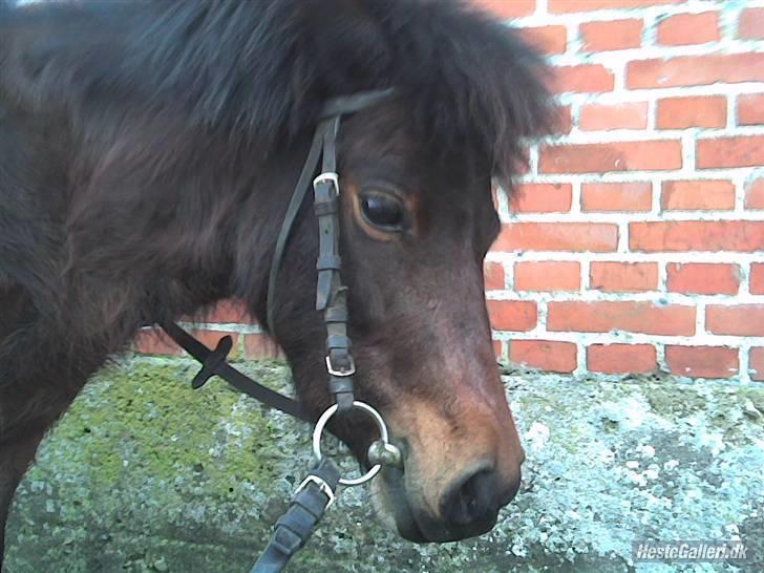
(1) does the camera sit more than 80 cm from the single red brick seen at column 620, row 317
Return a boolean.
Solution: True
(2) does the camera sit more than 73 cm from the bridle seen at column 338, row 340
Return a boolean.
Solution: True
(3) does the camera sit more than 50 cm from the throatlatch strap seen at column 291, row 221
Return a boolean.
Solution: True
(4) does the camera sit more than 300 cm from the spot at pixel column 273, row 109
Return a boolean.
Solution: False
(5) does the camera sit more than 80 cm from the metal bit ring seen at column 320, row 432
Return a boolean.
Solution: True
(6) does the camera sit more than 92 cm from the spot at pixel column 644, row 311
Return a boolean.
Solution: True
